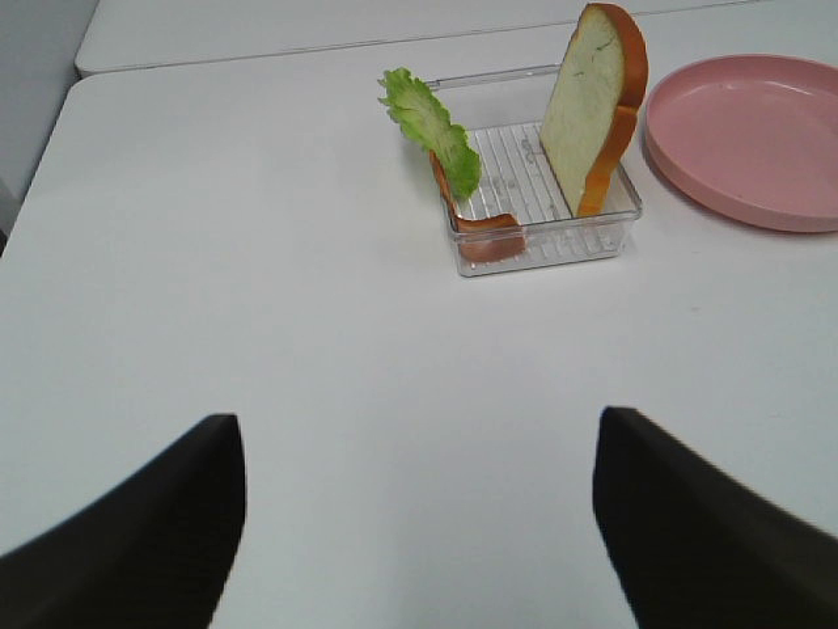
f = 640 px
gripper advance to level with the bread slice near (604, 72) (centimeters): 36
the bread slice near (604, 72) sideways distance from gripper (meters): 0.13 right
